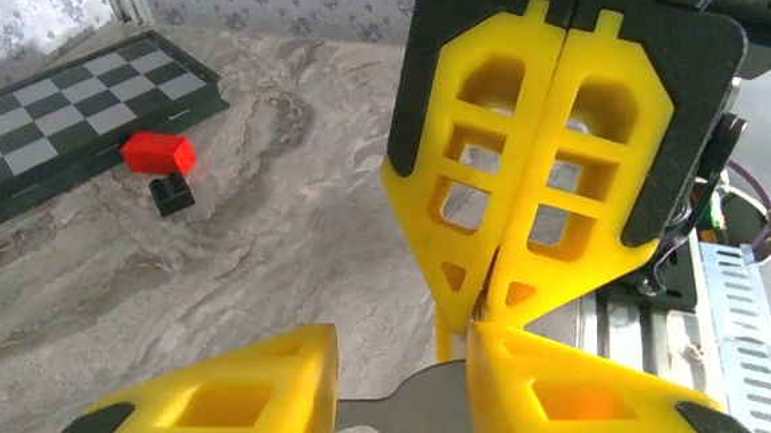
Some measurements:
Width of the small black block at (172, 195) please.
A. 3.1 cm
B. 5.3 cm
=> A
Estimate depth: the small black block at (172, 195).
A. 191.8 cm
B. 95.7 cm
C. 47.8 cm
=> C
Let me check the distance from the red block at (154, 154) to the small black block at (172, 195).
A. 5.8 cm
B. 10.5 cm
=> A
